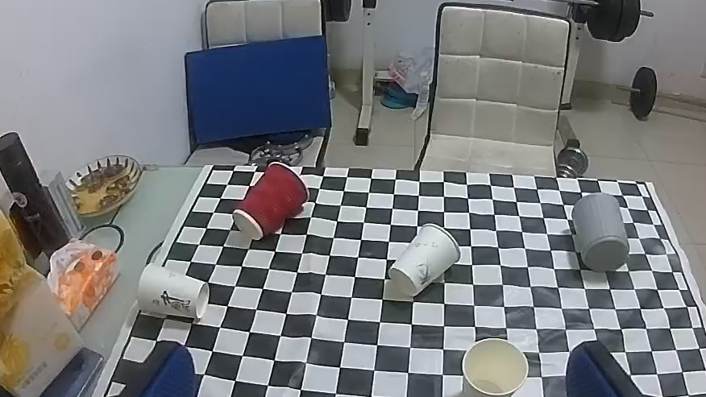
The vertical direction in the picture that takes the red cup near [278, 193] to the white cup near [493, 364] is down.
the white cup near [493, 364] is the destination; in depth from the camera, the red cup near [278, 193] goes closer
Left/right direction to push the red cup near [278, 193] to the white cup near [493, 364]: right.
